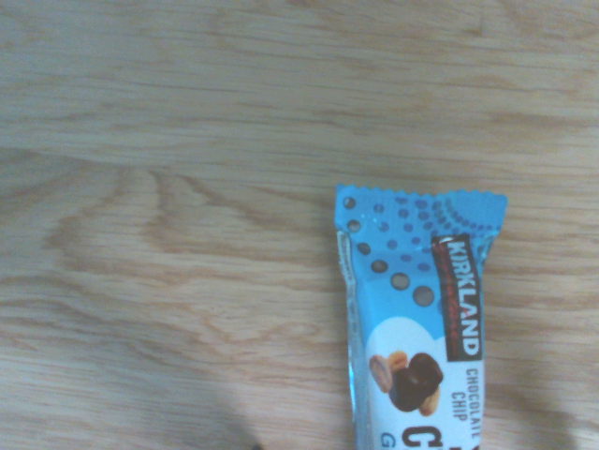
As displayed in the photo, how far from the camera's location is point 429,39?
0.166m

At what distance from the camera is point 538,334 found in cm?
15.8

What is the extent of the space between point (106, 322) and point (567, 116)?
0.142 m

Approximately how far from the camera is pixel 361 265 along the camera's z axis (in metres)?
0.143

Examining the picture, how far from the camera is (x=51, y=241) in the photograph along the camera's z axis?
15.5cm

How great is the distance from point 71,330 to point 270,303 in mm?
53

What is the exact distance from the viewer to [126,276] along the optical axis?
0.155 meters

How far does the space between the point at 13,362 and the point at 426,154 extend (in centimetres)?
12.6

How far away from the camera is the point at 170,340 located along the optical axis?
15.4 centimetres

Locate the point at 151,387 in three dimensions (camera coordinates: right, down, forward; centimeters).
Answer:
(-4.0, 4.5, 15.2)

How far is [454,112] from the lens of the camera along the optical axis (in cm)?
16.4

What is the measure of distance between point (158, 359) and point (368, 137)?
8.4cm

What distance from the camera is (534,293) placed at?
15.9cm

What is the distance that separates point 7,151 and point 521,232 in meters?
0.144

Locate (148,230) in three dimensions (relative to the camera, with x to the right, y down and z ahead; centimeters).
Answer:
(-4.2, 0.3, 15.6)

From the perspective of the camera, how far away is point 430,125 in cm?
16.3

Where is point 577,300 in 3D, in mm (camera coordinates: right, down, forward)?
(77, 22, 160)
